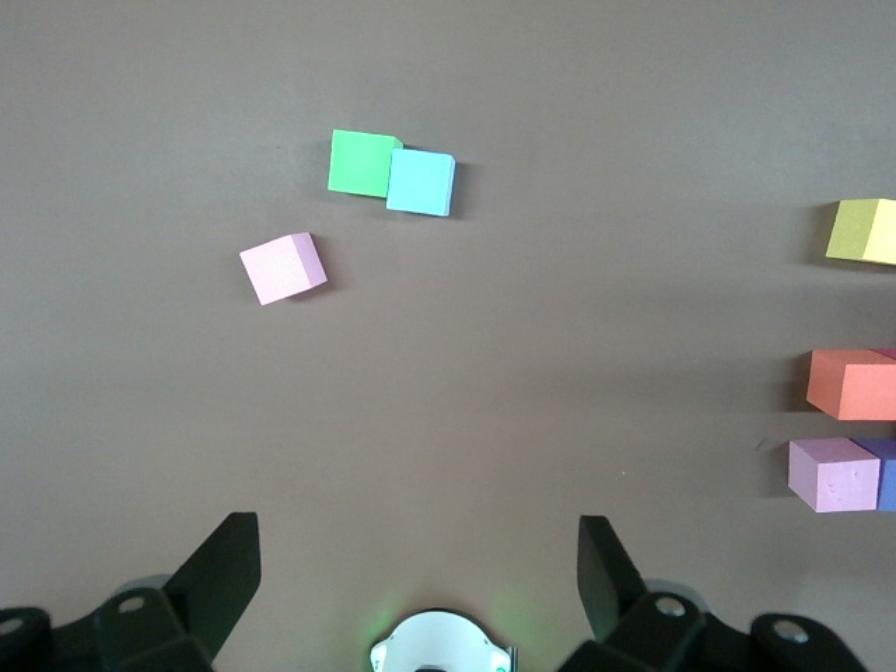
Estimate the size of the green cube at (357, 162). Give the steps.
Physical size ≈ 6.1 cm
Edge pixels: (330, 159), (390, 167)
Size in pixels = √((390 − 330)² + (167 − 159)²) = 61 px
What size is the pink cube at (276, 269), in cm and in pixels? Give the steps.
Physical size ≈ 7.7 cm
Edge pixels: (250, 279), (317, 254)
Size in pixels = √((317 − 250)² + (279 − 254)²) = 72 px
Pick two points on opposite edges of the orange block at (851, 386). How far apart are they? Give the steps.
Physical size ≈ 7.7 cm
Edge pixels: (851, 350), (851, 419)
Size in pixels = 419 − 350 = 69 px
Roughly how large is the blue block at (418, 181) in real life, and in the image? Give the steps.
Physical size ≈ 6.3 cm
Edge pixels: (389, 178), (451, 186)
Size in pixels = √((451 − 389)² + (186 − 178)²) = 63 px
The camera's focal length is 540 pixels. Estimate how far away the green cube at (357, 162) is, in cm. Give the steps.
Distance from the camera = focal length × physical size / size in pixels = 540 × 6.1 / 61 = 54.0 cm
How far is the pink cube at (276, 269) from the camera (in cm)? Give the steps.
Distance from the camera = focal length × physical size / size in pixels = 540 × 7.7 / 72 = 57.8 cm
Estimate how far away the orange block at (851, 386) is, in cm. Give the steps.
Distance from the camera = focal length × physical size / size in pixels = 540 × 7.7 / 69 = 60.3 cm
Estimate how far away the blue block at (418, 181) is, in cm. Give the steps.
Distance from the camera = focal length × physical size / size in pixels = 540 × 6.3 / 63 = 54.0 cm
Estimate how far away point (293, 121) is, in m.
0.59
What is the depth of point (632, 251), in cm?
59.9
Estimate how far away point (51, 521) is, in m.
0.74
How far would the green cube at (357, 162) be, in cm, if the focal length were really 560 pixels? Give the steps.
Distance from the camera = focal length × physical size / size in pixels = 560 × 6.1 / 61 = 56.0 cm
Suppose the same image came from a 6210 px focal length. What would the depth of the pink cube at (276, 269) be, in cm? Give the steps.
Distance from the camera = focal length × physical size / size in pixels = 6210 × 7.7 / 72 = 664.1 cm
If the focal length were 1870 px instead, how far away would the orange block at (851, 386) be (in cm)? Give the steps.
Distance from the camera = focal length × physical size / size in pixels = 1870 × 7.7 / 69 = 208.7 cm
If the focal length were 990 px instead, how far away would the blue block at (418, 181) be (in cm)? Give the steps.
Distance from the camera = focal length × physical size / size in pixels = 990 × 6.3 / 63 = 99.0 cm
